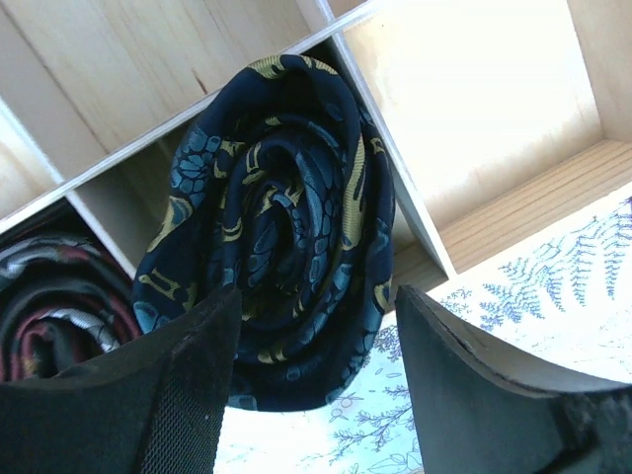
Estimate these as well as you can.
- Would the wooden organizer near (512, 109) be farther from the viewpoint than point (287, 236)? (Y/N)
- Y
